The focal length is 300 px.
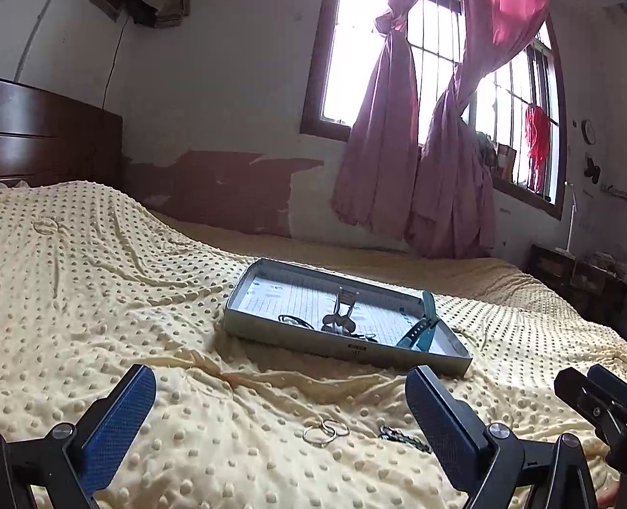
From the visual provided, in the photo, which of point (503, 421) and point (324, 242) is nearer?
point (503, 421)

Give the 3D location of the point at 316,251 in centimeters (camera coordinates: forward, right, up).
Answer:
(123.7, 1.2, 1.2)

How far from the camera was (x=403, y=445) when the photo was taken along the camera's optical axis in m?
0.225

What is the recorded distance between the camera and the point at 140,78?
3.624ft

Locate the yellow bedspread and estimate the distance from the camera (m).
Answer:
(42, 309), 0.245 m

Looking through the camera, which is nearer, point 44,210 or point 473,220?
point 44,210

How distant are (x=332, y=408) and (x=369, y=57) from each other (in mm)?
1563

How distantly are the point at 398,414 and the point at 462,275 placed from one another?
3.527 feet

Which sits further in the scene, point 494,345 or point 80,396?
point 494,345

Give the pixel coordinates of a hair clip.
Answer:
[342,313]

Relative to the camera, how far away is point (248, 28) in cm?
113.5

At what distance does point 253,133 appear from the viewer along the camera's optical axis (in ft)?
4.124

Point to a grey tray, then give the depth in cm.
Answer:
[245, 326], 33.8 cm

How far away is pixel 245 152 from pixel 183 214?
1.331 feet

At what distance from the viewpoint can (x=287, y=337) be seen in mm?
340

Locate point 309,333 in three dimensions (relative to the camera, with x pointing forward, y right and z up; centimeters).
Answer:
(33.8, -0.4, -9.1)

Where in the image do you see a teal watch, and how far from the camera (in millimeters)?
[425, 328], 366 millimeters

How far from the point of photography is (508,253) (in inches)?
58.60

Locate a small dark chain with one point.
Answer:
(401,437)

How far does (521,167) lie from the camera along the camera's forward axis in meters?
1.463

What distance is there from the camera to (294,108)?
1253 mm

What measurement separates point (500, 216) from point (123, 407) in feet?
5.873
